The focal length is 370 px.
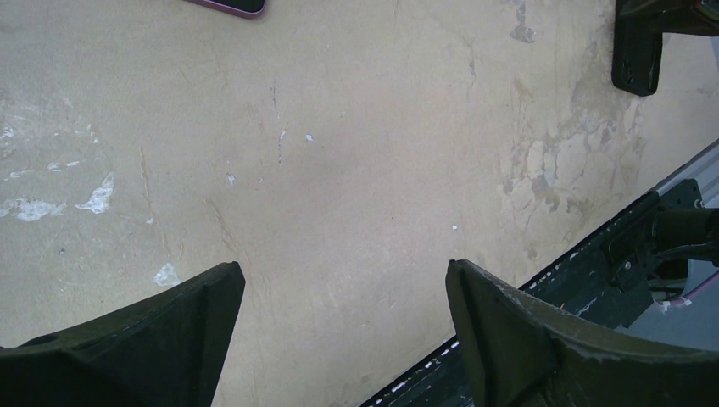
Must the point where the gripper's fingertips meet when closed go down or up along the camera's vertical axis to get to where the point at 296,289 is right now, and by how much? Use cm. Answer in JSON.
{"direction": "down", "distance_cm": 4.3}

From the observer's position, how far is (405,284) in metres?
0.338

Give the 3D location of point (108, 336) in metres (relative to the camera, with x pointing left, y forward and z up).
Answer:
(0.053, 0.074, -0.026)

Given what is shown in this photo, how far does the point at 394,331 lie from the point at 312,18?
0.928ft

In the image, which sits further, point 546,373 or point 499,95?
point 499,95

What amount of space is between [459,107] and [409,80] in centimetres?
6.0

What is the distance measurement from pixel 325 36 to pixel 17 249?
0.267 metres

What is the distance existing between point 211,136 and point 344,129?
0.107m

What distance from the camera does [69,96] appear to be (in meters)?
0.241

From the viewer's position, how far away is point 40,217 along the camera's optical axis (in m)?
0.235

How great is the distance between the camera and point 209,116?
27.4 centimetres

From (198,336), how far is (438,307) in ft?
0.915

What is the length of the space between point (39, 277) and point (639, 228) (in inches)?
23.49

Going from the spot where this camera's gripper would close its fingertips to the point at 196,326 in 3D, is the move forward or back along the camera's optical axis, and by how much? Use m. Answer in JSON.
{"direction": "back", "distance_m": 0.042}

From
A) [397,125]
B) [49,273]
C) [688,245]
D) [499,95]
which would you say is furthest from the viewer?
[688,245]

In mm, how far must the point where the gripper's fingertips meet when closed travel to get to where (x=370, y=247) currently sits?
177

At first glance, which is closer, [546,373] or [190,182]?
[546,373]

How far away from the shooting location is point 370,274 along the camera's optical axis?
1.065ft

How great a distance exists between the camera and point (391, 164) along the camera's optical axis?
332 mm

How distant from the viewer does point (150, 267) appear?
259 millimetres

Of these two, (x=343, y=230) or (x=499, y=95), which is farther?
(x=499, y=95)

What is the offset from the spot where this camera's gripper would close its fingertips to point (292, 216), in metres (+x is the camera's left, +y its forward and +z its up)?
(0.052, 0.149, 0.017)

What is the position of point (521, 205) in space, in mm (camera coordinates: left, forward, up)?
(-169, 392, 2)

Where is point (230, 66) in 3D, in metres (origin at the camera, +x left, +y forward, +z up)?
(0.104, 0.279, 0.108)

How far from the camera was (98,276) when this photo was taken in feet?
0.810

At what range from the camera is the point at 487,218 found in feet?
1.229

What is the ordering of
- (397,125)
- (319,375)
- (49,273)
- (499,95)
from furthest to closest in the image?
(499,95)
(397,125)
(319,375)
(49,273)
